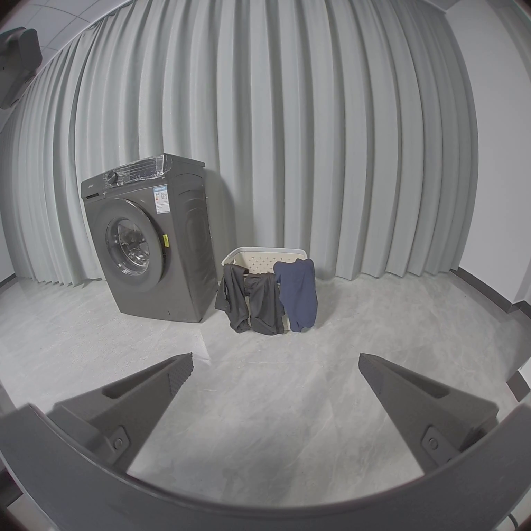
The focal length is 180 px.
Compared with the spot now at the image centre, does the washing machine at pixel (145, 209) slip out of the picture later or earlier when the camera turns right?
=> earlier
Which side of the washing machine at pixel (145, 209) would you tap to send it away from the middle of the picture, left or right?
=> right
